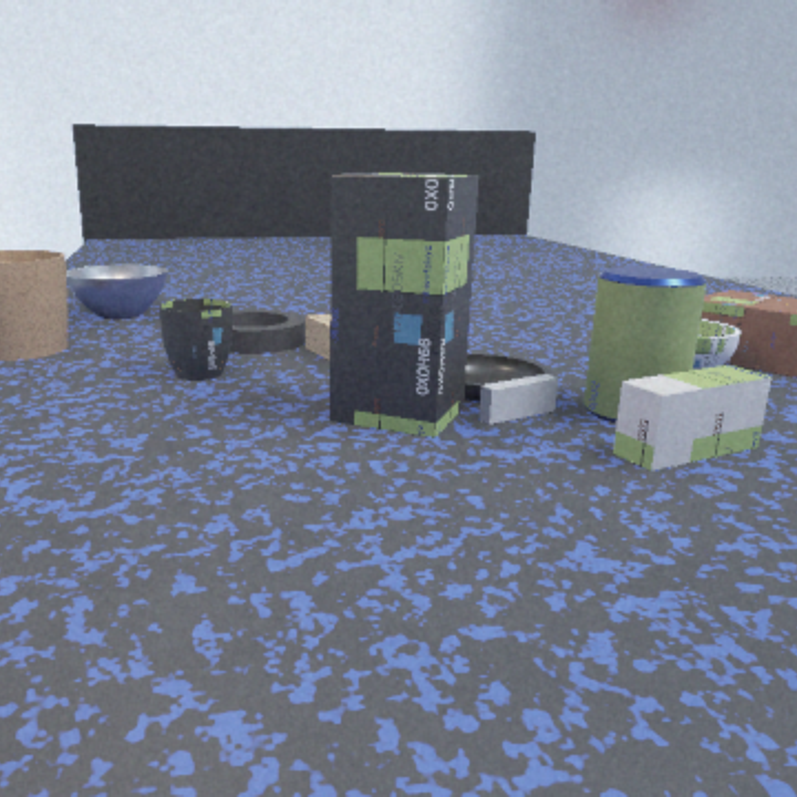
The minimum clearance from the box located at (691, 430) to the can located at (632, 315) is 0.8 in.
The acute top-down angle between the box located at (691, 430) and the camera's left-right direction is 30°.
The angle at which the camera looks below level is 18°.
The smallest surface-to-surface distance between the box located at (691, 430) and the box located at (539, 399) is 3.3 in.
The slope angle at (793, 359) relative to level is 90°.
